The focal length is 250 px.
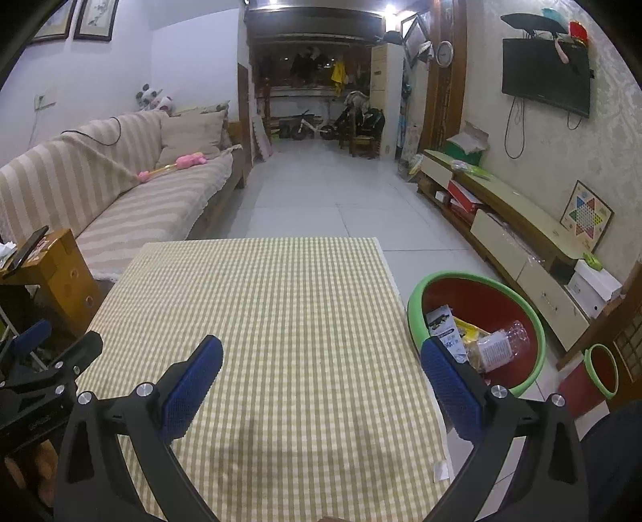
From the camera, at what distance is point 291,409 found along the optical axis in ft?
0.769

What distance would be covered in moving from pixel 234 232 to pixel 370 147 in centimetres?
232.2

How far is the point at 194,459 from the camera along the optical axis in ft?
0.565

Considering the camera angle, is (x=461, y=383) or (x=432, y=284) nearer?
(x=461, y=383)

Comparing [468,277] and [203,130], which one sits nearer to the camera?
[468,277]

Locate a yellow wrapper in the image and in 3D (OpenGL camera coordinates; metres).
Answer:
[472,329], at (0.279, -0.107, -0.387)

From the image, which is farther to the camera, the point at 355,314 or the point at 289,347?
the point at 355,314

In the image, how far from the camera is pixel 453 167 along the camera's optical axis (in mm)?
1358

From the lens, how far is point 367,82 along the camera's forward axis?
3.176 meters

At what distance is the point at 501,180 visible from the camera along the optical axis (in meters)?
1.340

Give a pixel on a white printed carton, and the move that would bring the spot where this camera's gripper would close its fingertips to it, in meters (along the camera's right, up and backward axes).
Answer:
(443, 325), offset (0.195, -0.051, -0.226)

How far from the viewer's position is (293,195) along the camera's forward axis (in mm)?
1824

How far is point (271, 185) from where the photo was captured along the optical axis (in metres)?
2.014

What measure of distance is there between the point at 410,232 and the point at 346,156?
1.998 metres

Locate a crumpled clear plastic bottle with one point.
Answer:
(501, 345)

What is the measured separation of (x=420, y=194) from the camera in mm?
1986

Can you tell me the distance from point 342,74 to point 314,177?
110.97 inches

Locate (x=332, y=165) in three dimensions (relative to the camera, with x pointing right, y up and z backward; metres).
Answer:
(0.121, 1.177, -2.576)

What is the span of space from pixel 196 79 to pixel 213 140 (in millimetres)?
746

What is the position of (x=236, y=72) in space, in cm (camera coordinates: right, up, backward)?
(-68.7, 160.0, -142.8)
